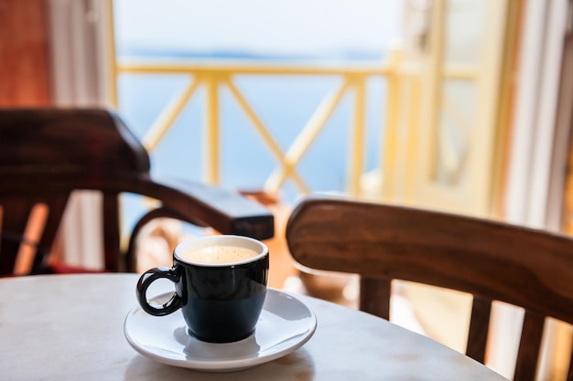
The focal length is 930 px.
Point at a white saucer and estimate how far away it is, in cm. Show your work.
Location: (230, 356)
Endpoints: (131, 343), (316, 327)
Span in the image = √((316 - 131)² + (343 - 327)²) = 186 px
Real span ≈ 11.7 cm
Distance from the camera = focal length × real span / span in the image = 930 × 11.7 / 186 = 58.5 cm
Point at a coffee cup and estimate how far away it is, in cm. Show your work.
Location: (213, 286)
Endpoints: (137, 300), (267, 276)
Span in the image = √((267 - 137)² + (300 - 276)²) = 132 px
Real span ≈ 8.3 cm
Distance from the camera = focal length × real span / span in the image = 930 × 8.3 / 132 = 58.5 cm
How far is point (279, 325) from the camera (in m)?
0.60
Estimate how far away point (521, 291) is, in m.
0.65
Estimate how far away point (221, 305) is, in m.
0.58
